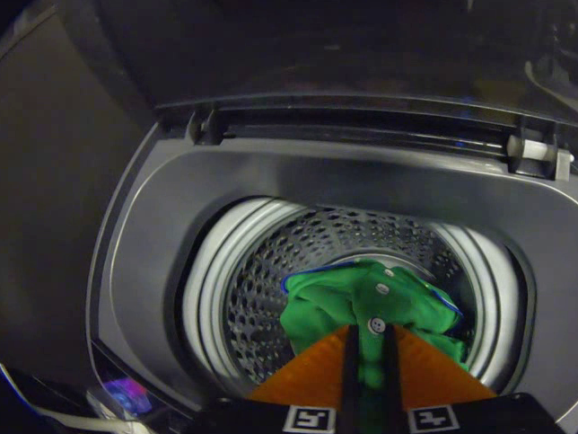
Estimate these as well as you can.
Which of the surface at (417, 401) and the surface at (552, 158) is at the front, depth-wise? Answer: The surface at (417, 401).
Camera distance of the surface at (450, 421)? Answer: 5.0 cm.
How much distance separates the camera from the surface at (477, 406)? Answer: 5.2 cm.
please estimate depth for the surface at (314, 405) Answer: 7.5 cm.
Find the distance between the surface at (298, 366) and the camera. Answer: 10.4 cm.
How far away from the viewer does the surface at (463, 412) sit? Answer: 5.2 cm.
